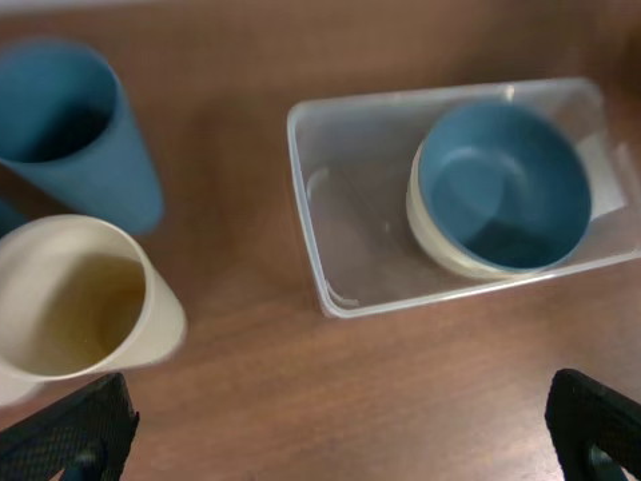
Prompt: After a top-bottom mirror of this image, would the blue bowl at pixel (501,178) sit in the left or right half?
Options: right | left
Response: right

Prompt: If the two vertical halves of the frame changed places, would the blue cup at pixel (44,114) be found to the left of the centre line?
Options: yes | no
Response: no

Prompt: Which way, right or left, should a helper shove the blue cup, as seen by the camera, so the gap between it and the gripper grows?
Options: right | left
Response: left

